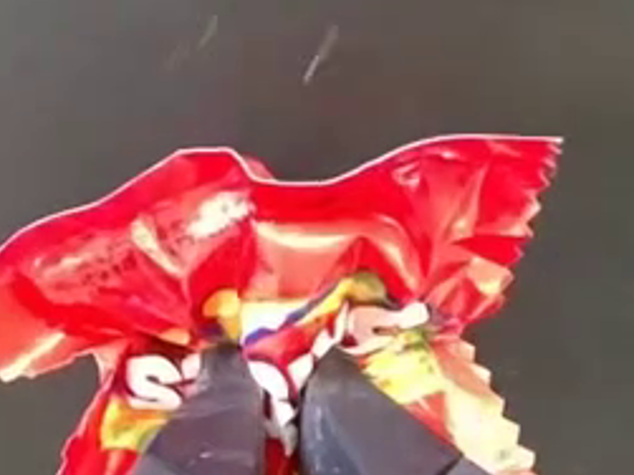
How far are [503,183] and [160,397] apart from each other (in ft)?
0.166

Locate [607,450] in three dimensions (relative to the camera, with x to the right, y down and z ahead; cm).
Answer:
(4.8, 3.6, 14.3)

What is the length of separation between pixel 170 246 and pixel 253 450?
0.034 meters

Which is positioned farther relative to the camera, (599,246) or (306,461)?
(599,246)

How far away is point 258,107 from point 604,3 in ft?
0.168

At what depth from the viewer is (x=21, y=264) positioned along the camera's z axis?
99 mm

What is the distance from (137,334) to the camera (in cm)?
10.0

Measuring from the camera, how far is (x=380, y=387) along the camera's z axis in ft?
0.319

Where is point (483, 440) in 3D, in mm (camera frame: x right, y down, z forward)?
(21, 26, 106)

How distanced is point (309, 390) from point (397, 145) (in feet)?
0.163

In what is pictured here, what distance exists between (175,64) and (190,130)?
0.010 meters

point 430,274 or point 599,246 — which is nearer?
point 430,274

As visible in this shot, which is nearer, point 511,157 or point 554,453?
point 511,157

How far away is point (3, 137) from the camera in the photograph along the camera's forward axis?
13.0 cm

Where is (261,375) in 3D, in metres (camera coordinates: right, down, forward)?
(-0.007, 0.016, 0.095)

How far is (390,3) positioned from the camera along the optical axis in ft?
0.401

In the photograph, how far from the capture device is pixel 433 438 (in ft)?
0.263

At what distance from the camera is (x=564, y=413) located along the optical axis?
0.462 feet

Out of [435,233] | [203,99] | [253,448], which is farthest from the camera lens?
[203,99]

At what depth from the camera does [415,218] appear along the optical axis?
0.104m

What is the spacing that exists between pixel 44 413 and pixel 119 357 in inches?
2.10

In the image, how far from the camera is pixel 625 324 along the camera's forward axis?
13.6 cm

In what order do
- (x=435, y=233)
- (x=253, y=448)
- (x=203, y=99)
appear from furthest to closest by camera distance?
(x=203, y=99) > (x=435, y=233) > (x=253, y=448)
